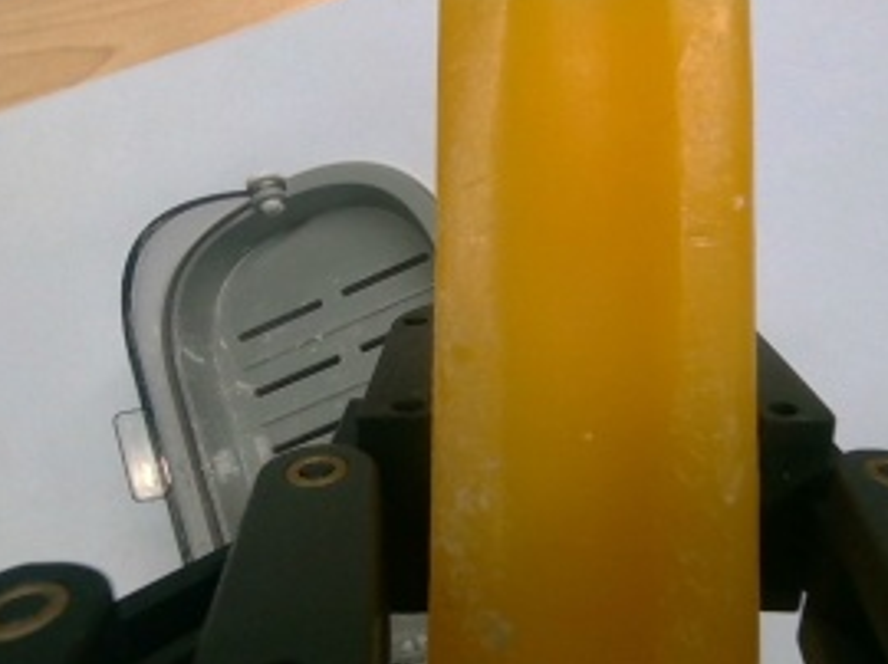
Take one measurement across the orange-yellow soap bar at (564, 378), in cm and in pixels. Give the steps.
Actual size ≈ 3.3 cm
Opposite edges: (435, 378), (751, 378)
Size in pixels = 751 - 435 = 316 px
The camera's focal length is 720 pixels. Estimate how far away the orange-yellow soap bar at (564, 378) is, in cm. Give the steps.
Depth = focal length · actual size / size in pixels = 720 · 3.3 / 316 = 7.5 cm
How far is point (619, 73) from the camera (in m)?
0.075
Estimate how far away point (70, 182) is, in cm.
22.1
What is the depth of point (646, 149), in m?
0.075
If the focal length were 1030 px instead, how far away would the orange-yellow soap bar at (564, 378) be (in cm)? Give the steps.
Depth = focal length · actual size / size in pixels = 1030 · 3.3 / 316 = 10.8 cm
